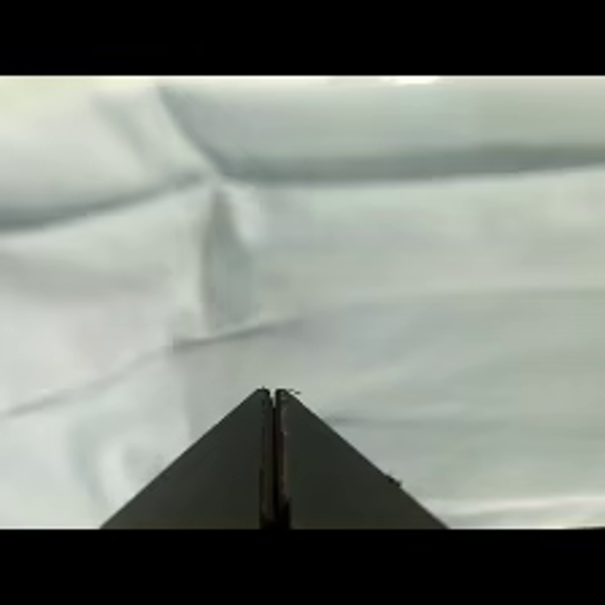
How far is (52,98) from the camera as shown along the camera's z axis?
19.3 centimetres

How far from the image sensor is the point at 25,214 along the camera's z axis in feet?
0.639

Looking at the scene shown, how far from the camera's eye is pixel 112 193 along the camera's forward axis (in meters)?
0.220

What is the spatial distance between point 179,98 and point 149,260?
0.060 metres

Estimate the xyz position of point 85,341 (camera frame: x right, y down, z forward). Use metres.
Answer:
(-0.068, 0.010, 0.223)

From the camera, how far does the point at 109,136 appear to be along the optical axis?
21.4cm

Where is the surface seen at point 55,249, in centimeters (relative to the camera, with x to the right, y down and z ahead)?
(-7.2, -2.0, 20.6)

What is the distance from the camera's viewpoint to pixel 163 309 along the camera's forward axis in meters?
0.252

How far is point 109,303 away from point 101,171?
46 millimetres

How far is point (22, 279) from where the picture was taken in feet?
0.651

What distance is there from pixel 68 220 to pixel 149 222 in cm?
3.6

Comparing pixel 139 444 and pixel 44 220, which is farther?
pixel 139 444

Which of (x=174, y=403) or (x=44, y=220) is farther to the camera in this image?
(x=174, y=403)

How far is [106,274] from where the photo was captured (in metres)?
0.225

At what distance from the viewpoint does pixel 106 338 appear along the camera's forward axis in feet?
0.758

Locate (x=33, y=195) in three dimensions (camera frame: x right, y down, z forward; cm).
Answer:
(-7.5, -3.5, 19.6)

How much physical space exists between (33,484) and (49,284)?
0.069 metres

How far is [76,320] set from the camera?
218 mm

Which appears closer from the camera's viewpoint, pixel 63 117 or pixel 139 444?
pixel 63 117

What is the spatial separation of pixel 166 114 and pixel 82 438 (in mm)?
120

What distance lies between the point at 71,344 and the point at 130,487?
2.86 inches
